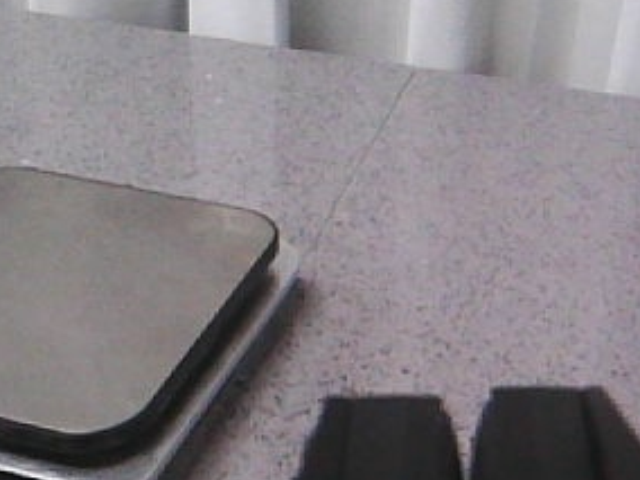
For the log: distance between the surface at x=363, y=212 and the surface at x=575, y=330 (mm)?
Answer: around 129 mm
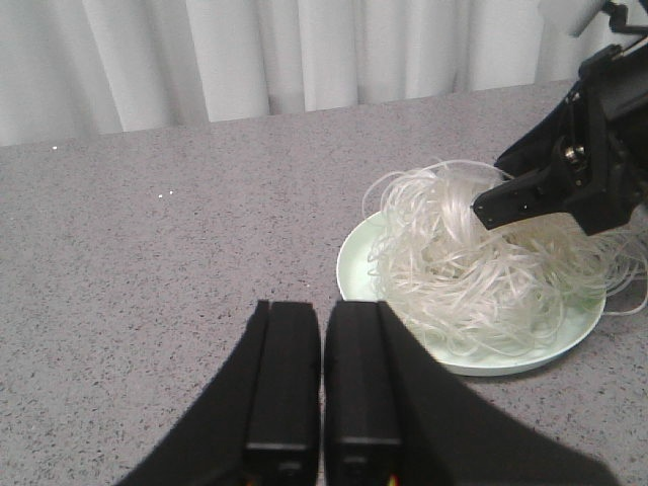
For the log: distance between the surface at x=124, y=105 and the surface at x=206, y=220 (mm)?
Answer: around 276 mm
